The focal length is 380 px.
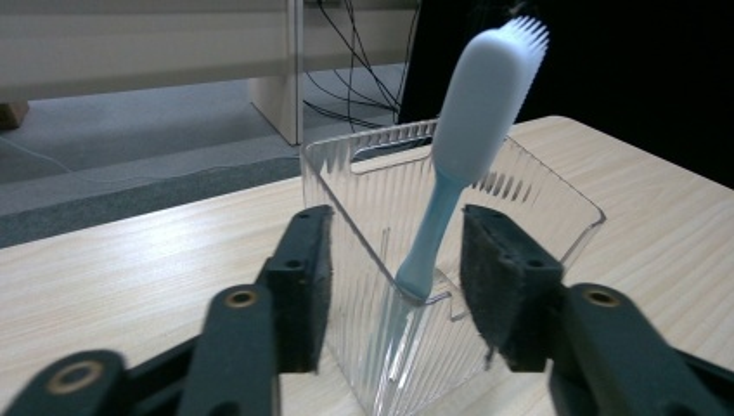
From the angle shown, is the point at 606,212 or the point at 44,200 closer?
the point at 606,212

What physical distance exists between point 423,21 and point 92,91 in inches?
43.47

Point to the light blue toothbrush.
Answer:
[471,148]

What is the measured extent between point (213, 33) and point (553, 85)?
3.632 ft

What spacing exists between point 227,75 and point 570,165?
1293mm

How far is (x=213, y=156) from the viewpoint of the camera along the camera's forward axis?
163.6cm

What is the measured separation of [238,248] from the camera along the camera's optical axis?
272mm

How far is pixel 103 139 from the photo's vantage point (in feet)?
5.46

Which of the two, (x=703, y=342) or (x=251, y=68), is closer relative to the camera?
(x=703, y=342)

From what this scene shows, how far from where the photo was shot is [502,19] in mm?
1159

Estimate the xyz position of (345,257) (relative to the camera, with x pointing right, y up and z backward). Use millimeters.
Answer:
(-8, -19, -147)

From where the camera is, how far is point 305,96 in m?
2.08

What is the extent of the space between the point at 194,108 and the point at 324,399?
2.11 meters

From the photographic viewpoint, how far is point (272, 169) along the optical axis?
1.60 meters

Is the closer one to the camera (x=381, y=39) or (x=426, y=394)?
(x=426, y=394)

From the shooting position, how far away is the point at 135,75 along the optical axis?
123.5cm

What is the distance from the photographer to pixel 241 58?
137.0 cm

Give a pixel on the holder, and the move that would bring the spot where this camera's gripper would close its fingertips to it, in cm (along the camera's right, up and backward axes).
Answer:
[520,200], offset (7.0, 1.2, -8.2)

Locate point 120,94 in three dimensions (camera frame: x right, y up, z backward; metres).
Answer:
(-1.360, 0.628, -2.056)
